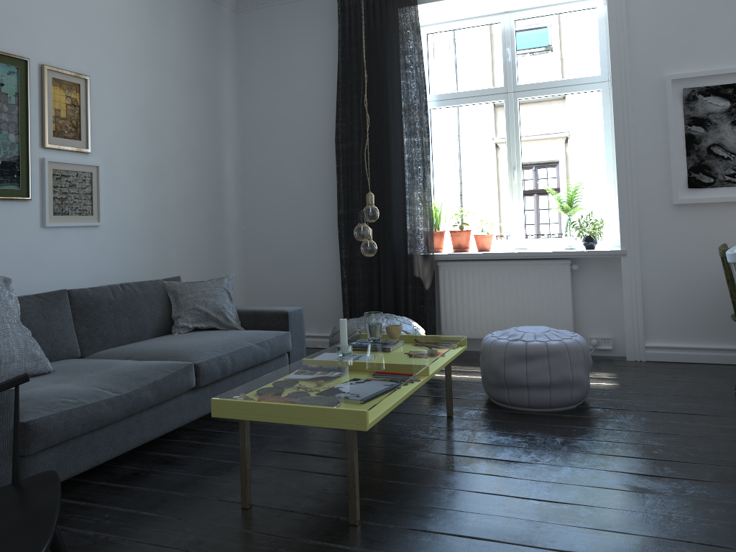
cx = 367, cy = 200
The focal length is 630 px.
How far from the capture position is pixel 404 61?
497 centimetres

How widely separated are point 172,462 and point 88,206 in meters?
1.91

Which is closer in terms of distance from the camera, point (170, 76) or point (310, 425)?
point (310, 425)

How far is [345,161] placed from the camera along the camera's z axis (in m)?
5.14

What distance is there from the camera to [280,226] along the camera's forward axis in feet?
18.0

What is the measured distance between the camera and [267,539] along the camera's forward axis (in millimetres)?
2034

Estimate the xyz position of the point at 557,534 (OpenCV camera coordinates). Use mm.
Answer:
(596, 1050, 1991)

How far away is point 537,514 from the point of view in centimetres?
213

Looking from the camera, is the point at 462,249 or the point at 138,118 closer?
the point at 138,118

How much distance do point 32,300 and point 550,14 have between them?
4.25m

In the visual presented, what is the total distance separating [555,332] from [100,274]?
2835 mm

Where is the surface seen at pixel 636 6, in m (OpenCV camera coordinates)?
(1.90, -1.37, 4.47)

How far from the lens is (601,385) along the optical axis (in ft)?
12.4

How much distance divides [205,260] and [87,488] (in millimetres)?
2697

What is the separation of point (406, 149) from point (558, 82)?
1.36 metres

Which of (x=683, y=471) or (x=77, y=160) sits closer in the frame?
(x=683, y=471)

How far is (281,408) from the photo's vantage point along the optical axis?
7.06ft

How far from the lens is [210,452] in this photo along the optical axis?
2.87 metres

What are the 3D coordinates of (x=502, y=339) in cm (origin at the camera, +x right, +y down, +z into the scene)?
(74, 76, 346)

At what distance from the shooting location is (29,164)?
3.61m

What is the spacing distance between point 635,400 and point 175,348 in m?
2.49

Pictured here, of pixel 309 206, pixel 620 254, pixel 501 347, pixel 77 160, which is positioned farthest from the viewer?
pixel 309 206

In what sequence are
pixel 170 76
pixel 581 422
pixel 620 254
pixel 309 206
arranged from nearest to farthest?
pixel 581 422
pixel 620 254
pixel 170 76
pixel 309 206
